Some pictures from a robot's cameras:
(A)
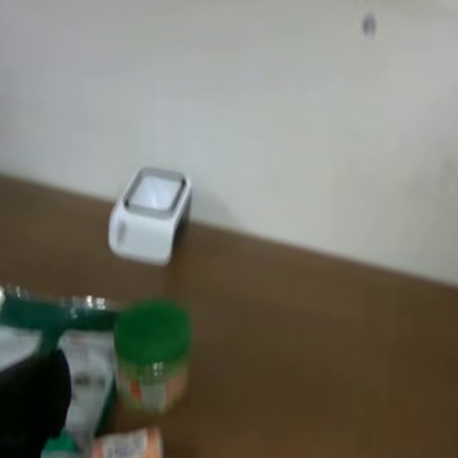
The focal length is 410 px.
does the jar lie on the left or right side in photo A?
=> Left.
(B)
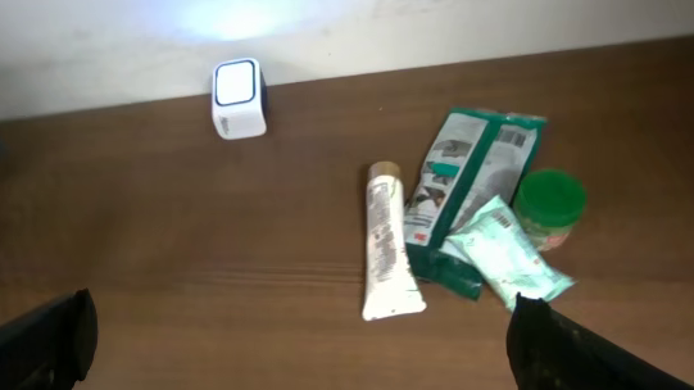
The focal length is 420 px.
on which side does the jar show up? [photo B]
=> Right.
